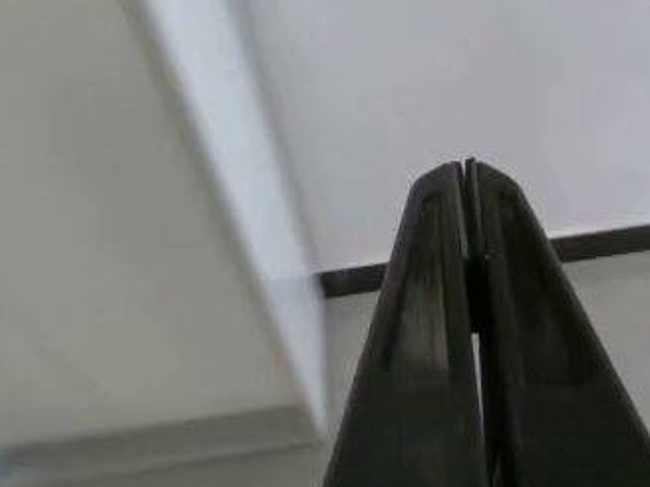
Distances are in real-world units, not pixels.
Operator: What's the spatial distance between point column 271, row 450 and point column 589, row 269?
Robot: about 65.3 centimeters
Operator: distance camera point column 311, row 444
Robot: about 109.4 centimeters
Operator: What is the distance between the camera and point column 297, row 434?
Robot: about 110.5 centimeters
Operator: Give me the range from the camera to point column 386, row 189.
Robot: about 124.5 centimeters
